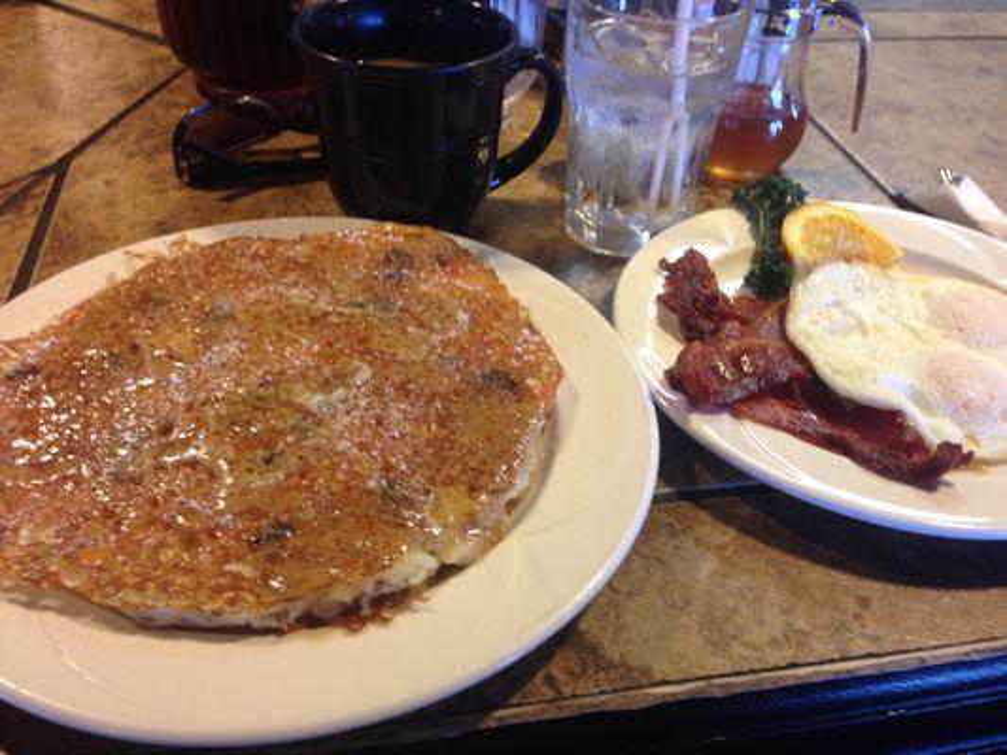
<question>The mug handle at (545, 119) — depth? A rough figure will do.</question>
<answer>59 cm</answer>
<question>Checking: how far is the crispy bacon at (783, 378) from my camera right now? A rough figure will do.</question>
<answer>51 cm</answer>
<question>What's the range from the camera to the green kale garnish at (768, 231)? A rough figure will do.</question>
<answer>59 cm</answer>
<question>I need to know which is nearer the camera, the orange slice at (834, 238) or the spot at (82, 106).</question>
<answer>the orange slice at (834, 238)</answer>
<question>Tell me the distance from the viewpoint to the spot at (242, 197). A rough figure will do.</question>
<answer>64 cm</answer>
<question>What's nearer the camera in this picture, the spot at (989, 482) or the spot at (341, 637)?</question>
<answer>the spot at (341, 637)</answer>
